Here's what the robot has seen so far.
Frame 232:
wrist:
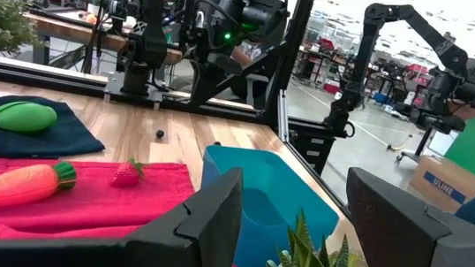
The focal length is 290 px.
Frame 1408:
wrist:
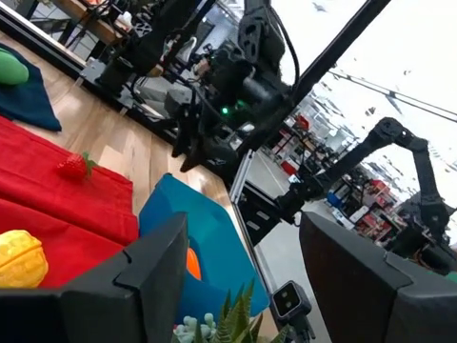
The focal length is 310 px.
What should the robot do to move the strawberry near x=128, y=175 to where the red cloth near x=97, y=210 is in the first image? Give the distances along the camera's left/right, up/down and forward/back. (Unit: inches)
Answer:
Left 0.1 inches, down 1.2 inches, back 2.5 inches
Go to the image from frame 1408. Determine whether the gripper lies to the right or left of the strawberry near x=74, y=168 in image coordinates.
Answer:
Right
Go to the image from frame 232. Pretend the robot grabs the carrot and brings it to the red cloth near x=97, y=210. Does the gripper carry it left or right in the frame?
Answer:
Right
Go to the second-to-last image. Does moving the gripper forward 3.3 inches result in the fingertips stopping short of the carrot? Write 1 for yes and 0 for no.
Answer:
1
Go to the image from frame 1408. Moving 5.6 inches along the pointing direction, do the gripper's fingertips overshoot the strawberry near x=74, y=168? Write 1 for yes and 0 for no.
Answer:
0
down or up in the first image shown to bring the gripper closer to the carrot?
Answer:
Down
